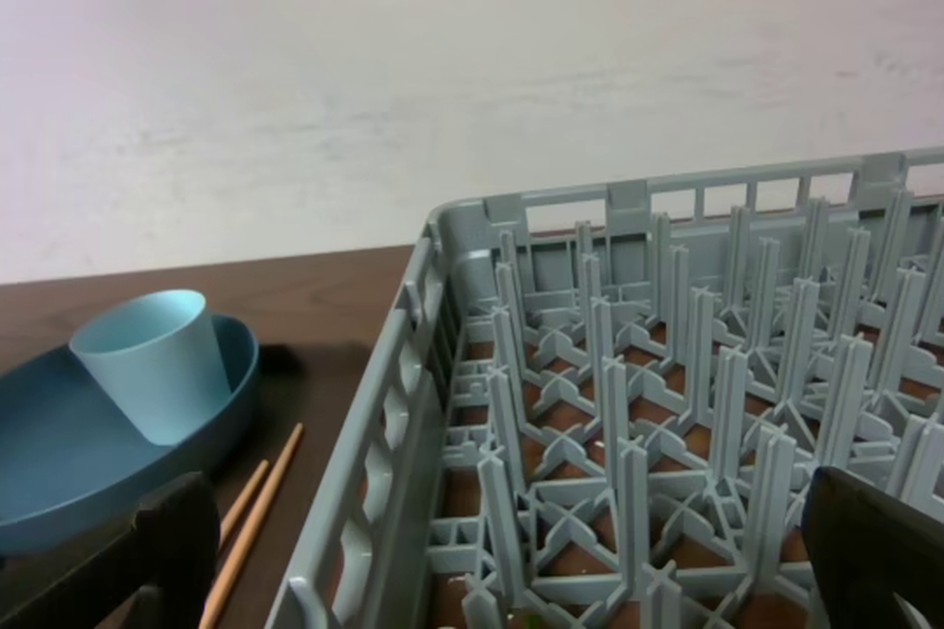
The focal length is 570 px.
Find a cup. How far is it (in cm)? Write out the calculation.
Pixel: (145, 346)
Endpoints: (113, 399), (211, 321)
Apparent size = sqrt((211 - 113)^2 + (399 - 321)^2) = 125 px
True size: about 7.3 cm
Depth = focal length * true size / apparent size = 570 * 7.3 / 125 = 33.3 cm
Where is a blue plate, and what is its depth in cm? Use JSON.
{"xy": [60, 463], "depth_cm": 37.2}
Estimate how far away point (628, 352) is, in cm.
40.4
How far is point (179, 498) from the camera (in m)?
0.082
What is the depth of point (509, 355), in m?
0.318
